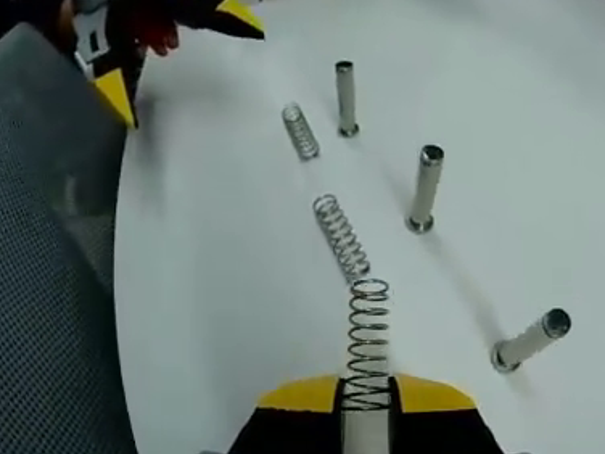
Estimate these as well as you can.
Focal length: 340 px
What's the range from the camera to the spring at x=369, y=316? No need to be exact.
Answer: 0.17m
In three-dimensional space, how far apart are the spot at x=441, y=293 and the spring at x=369, y=316? No need to be exact.
Answer: 0.04m
I'd like to know the distance between the spot at x=415, y=292 and the spot at x=422, y=134. No need to be exact.
Answer: 0.13m
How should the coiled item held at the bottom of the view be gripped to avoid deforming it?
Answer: Gently, without crushing the coils.
What's the camera's distance to the spot at x=441, y=293? No need to be exact.
Answer: 0.17m
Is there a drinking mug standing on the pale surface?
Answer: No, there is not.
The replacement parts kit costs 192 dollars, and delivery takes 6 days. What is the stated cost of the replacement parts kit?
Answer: 192 dollars
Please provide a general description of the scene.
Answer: Several metal coils and shiny metal pins are arranged on a smooth, pale surface. A gripper with yellow and black fingertips is visible at the bottom, and another similar gripper appears at the upper left. A dark, mesh-textured area lies along the left side.
